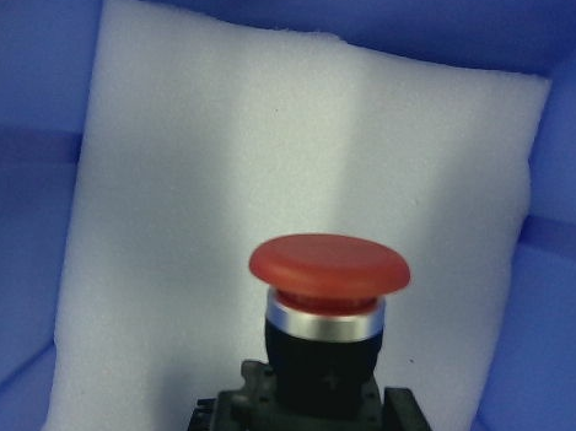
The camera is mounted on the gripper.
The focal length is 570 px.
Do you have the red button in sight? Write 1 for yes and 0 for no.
1
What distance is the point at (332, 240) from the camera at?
17.2 cm.
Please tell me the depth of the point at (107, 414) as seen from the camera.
24.7 cm.
